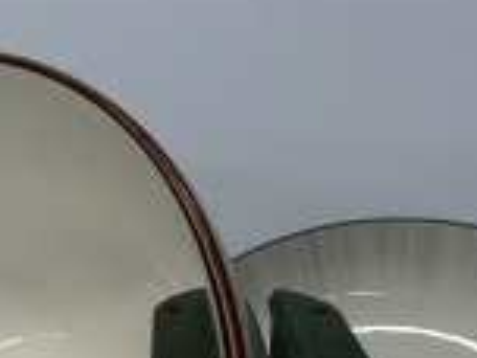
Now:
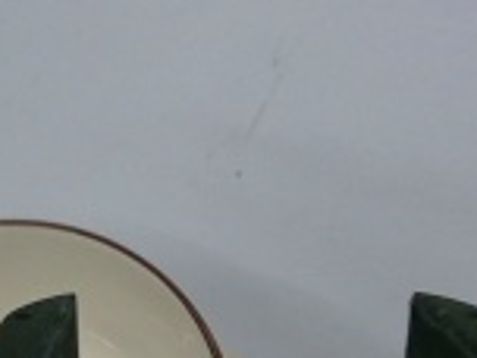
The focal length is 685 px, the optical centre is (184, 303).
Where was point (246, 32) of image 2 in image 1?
out of view
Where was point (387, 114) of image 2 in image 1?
out of view
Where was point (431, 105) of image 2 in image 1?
out of view
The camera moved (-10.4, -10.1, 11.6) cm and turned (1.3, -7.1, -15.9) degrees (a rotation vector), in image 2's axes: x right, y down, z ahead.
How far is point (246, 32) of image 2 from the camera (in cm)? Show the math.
Same point in image 1: out of view, so can't triangulate
Estimated depth ≈ 29.0 cm
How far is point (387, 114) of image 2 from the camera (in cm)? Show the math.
Same point in image 1: out of view, so can't triangulate
Estimated depth ≈ 25.1 cm
